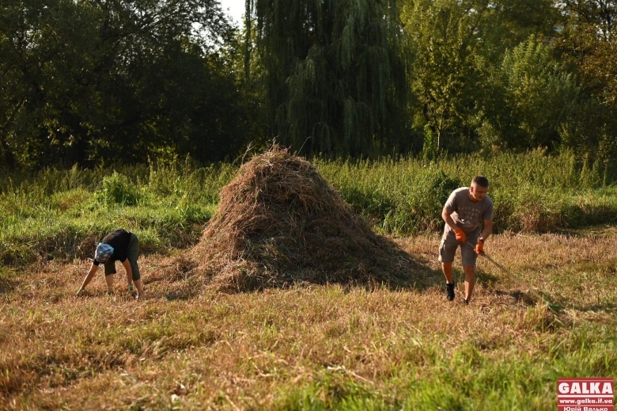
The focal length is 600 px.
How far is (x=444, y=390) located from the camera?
4363 millimetres

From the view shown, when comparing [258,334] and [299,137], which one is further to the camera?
[299,137]

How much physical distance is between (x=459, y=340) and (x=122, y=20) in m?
21.0

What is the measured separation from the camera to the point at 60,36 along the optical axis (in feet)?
65.3

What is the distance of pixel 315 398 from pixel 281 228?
485 cm

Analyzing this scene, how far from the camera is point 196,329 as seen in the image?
237 inches

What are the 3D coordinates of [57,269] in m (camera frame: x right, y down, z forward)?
(-3.95, 1.01, 9.39)

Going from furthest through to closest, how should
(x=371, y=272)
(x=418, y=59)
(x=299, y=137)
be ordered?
(x=418, y=59), (x=299, y=137), (x=371, y=272)

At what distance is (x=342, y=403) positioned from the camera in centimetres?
430

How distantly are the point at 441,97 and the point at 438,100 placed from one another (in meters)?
0.36

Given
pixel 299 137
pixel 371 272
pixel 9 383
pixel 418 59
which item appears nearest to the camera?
pixel 9 383

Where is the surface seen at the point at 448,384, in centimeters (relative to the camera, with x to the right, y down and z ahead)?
(105, 134, 449)

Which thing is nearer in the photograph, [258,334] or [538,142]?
[258,334]

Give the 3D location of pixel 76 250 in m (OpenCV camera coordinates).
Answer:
(-3.95, 0.77, 10.16)

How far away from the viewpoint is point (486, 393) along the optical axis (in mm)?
4435

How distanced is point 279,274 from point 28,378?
391 cm

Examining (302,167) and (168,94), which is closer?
(302,167)

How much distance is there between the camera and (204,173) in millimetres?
16005

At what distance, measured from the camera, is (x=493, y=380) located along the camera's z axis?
4639 mm

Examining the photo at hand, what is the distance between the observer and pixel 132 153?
25.3m

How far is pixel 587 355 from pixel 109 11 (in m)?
22.1

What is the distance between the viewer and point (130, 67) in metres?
23.3

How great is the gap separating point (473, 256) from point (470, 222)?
0.40m
